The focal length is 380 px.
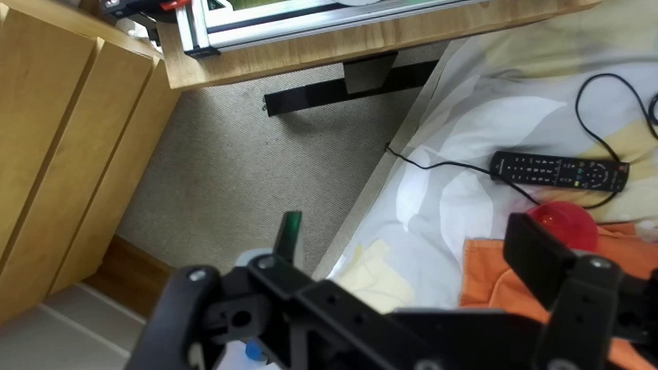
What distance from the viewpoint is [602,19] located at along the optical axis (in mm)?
592

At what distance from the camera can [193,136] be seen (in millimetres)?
1362

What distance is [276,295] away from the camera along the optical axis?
0.330ft

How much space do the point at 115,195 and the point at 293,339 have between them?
136.9 cm

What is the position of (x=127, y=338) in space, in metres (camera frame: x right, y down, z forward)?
(-0.676, 0.502, 1.247)

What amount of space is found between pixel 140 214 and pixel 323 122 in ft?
2.514

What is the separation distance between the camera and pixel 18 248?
95.1 centimetres

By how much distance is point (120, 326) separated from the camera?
1274 millimetres

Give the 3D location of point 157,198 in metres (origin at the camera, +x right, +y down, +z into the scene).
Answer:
(-0.649, 0.042, 1.402)

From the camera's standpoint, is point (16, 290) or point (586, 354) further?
point (16, 290)

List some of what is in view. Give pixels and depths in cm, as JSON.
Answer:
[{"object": "remote", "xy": [559, 172], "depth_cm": 60.7}]

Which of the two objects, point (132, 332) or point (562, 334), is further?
point (132, 332)

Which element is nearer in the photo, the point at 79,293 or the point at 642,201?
the point at 642,201

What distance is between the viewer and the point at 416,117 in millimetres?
1001

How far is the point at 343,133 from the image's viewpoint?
1.334 metres

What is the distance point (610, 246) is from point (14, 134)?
111.0 cm

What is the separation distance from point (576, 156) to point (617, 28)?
207 millimetres

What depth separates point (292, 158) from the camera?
1.361 metres
